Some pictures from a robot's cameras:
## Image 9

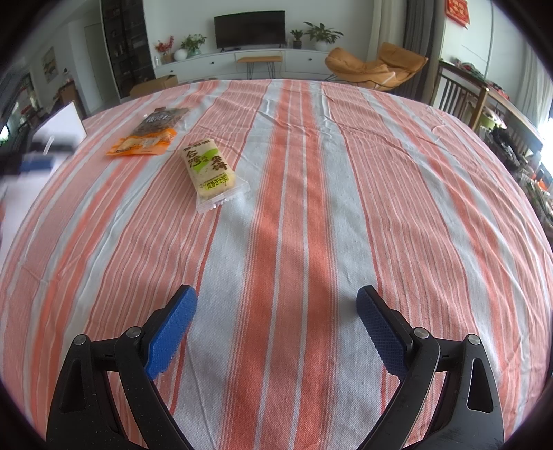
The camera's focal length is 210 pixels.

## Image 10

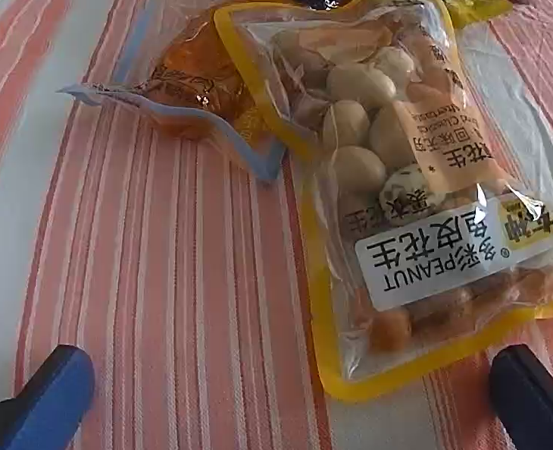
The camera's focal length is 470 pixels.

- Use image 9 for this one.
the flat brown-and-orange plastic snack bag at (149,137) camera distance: 227 millimetres
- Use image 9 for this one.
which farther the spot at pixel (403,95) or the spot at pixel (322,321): the spot at pixel (403,95)
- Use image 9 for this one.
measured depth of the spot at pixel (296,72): 1961 millimetres
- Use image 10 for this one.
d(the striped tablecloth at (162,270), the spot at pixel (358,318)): 56 millimetres
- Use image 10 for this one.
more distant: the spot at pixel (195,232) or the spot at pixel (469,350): the spot at pixel (195,232)
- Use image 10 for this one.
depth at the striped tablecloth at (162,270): 129 millimetres
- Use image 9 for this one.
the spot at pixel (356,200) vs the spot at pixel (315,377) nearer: the spot at pixel (315,377)
